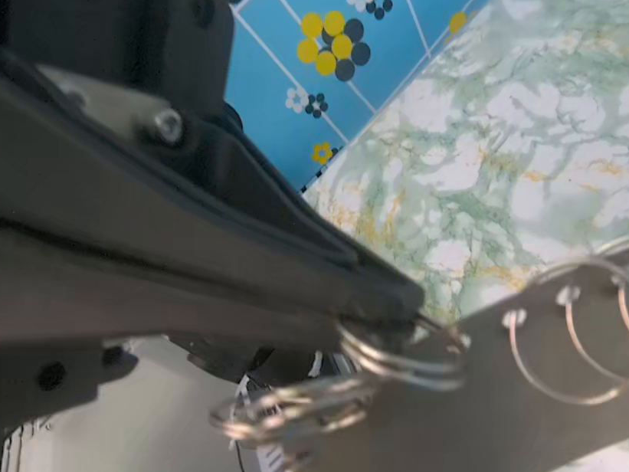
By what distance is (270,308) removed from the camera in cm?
8.5

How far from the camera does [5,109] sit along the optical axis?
0.293 ft

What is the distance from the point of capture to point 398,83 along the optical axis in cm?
76.8

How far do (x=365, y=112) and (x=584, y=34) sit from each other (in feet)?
1.056

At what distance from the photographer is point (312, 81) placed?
0.735 m

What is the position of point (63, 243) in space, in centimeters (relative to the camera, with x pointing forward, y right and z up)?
(9.3, -3.9, -0.2)

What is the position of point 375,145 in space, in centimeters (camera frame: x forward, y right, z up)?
(66.3, 8.4, 10.4)

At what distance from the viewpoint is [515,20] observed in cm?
61.1

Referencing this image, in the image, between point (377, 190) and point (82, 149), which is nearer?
point (82, 149)

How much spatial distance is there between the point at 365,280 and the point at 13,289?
0.187 feet

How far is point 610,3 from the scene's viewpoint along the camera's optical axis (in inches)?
20.56

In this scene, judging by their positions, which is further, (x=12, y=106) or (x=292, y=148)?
(x=292, y=148)

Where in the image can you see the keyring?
[429, 437]

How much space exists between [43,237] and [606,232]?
0.409 m

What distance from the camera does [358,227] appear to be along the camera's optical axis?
1.977ft

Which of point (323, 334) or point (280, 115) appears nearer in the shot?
point (323, 334)

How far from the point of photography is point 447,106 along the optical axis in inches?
24.07

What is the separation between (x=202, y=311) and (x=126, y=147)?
2.8 cm
